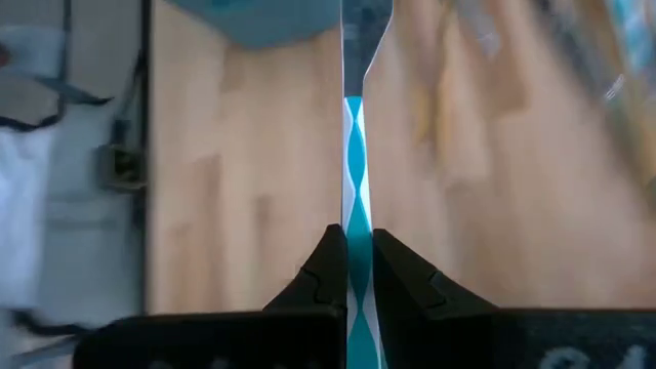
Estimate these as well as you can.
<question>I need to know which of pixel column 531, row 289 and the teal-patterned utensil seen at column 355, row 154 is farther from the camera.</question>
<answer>pixel column 531, row 289</answer>
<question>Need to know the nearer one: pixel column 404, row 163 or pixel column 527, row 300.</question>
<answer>pixel column 527, row 300</answer>
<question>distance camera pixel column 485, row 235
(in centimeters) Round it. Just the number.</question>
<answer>26</answer>
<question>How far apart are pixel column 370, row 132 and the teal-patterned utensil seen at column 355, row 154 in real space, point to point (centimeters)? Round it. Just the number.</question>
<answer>20</answer>
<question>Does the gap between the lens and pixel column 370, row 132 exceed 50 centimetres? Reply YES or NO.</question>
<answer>NO.</answer>
